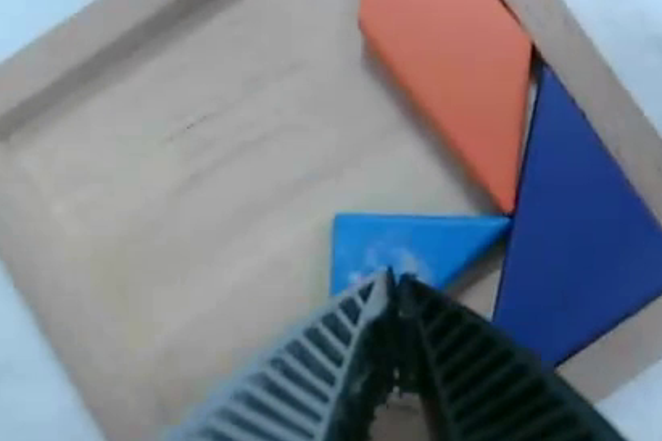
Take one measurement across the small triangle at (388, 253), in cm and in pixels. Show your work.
Actual size ≈ 3.0 cm
Edge pixels: (331, 253), (485, 253)
Apparent size = 485 − 331 = 154 px
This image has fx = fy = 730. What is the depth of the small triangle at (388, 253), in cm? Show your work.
Depth = focal length × actual size / apparent size = 730 × 3.0 / 154 = 14.2 cm
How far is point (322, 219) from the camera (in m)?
0.15
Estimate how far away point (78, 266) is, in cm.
15.1
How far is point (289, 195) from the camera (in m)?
0.15
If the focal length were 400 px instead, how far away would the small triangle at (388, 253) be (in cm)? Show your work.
Depth = focal length × actual size / apparent size = 400 × 3.0 / 154 = 7.8 cm
